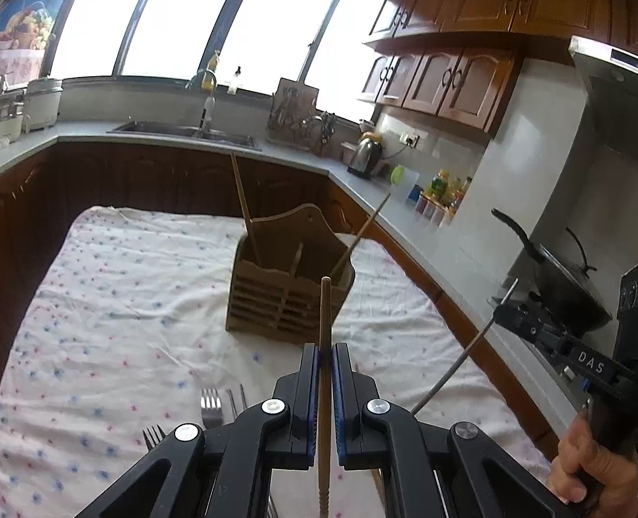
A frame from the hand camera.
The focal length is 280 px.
Q1. Taking 30 centimetres as the threshold, is the wok located at 565,287 beyond it from the camera? (yes/no)
A1. Yes

Q2. Verify: the wooden utensil holder located at 290,287 has smaller depth from the camera than the spot at pixel 508,101. (yes/no)
A2. Yes

Q3. For this image, determine the depth of the white dotted cloth located at 115,315. Round it. Don't use digits.
A3. Thirty-two centimetres

Q4. Tell me how far into the scene the spot at pixel 214,277 sits, measured from the camera. Round it. Don't use digits.
A4. Forty-seven centimetres

Q5. Along the viewing direction, how far away is the spot at pixel 281,232? Round it. Don't use digits.
A5. Thirty-eight centimetres

Q6. Find the depth of the spot at pixel 245,474. Round it. Don't use digits.
A6. Five centimetres

